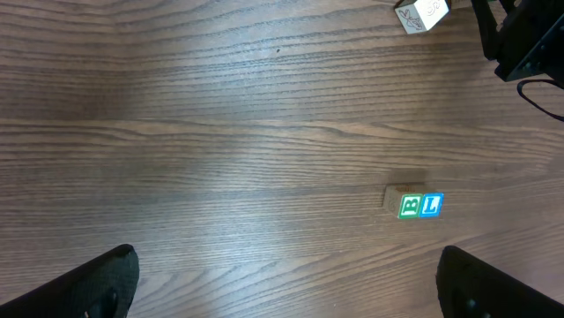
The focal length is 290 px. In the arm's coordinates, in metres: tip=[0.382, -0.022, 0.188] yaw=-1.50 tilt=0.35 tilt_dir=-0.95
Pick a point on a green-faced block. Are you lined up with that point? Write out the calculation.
Green-faced block: pixel (411, 199)
Where the gripper would land: (221, 140)
Offset right in the image ≈ 0.208 m
Offset up in the image ≈ -0.073 m
Image right, in the arm's axes = (cos(yaw), sin(yaw)) = (cos(-1.50), sin(-1.50)) = (0.071, -0.997)
Image up, in the arm's axes = (-sin(yaw), cos(yaw)) = (0.997, 0.071)
Move = offset right × image right + offset up × image up = 0.208 × (0.071, -0.997) + (-0.073) × (0.997, 0.071) = (-0.058, -0.213) m
New position = tip + move = (0.382, -0.022) + (-0.058, -0.213) = (0.324, -0.235) m
Distance to move = √((-0.058)² + (-0.213)²) = 0.221 m
Lined up (within 0.02 m)? 0.221 ≥ 0.02, so no
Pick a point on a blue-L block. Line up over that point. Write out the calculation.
Blue-L block: pixel (434, 199)
Where the gripper would land: (221, 140)
Offset right in the image ≈ 0.237 m
Offset up in the image ≈ -0.075 m
Image right, in the arm's axes = (cos(yaw), sin(yaw)) = (cos(-1.50), sin(-1.50)) = (0.071, -0.997)
Image up, in the arm's axes = (-sin(yaw), cos(yaw)) = (0.997, 0.071)
Move = offset right × image right + offset up × image up = 0.237 × (0.071, -0.997) + (-0.075) × (0.997, 0.071) = (-0.058, -0.242) m
New position = tip + move = (0.382, -0.022) + (-0.058, -0.242) = (0.324, -0.264) m
Distance to move = √((-0.058)² + (-0.242)²) = 0.249 m
Lined up already (within 0.02 m)? 0.249 ≥ 0.02, so no
